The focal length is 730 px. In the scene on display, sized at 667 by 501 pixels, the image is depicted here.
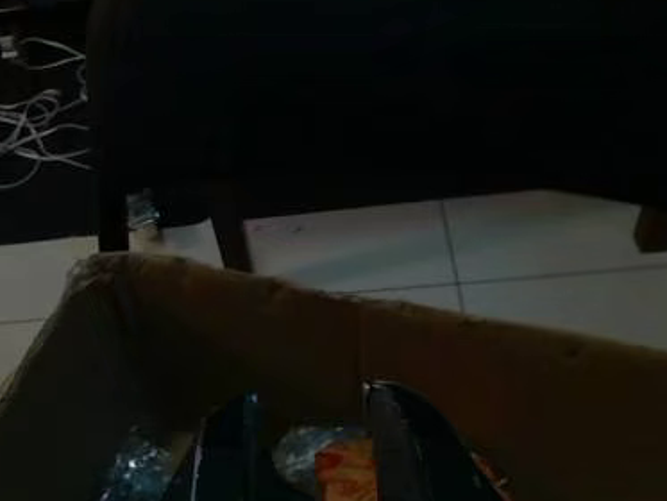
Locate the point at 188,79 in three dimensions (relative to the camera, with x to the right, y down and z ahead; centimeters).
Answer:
(-8.1, -9.3, 40.3)

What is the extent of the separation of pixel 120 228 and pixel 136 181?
0.041 m

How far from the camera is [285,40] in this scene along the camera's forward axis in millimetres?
388

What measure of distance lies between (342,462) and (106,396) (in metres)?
0.152

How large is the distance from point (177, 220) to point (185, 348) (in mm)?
801

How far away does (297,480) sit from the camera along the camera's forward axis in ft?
1.167

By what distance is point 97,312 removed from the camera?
38.3 cm

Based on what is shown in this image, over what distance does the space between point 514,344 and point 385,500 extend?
247mm

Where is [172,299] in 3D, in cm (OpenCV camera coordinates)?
(-8.7, 2.7, 38.4)

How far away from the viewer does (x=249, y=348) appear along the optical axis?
0.385 meters

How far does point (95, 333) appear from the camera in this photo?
38.8 centimetres

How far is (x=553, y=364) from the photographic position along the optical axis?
0.324 m

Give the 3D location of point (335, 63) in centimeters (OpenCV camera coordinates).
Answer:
(0.0, -9.6, 38.8)

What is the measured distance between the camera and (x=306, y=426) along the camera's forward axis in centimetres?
40.3

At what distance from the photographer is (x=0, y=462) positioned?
0.327 meters

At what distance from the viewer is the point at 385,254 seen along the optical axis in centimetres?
108.8

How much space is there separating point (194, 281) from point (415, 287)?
0.686 m

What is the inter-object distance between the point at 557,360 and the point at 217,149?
218 mm
